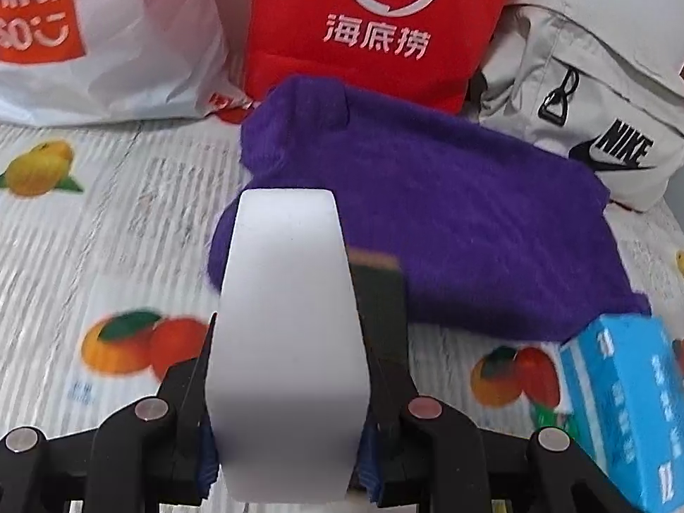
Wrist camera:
If the white block at (286, 377) tows the blue pack behind it, which way is the pair heading in the image, left or right?

Left.

Would the purple fleece towel at (494, 227) sit on the right once the photo is rotated through 180 degrees?

No.

Horizontally in the camera view, the space between the white block at (286, 377) and the blue pack lies on which side of the blue pack, left or right?

Left.

If the hand sits mid-frame, which side of it, right or left, has more room to spare because of the purple fleece towel at (494, 227)?

Left.

Lowering the maximum range of a depth filter until one of the blue pack or the white block at (286, 377) is dropped, which goes first?

The blue pack.

If you ran a tape measure from the lens to each object, which of the white block at (286, 377) or the blue pack would give the smaller reading?

The white block.

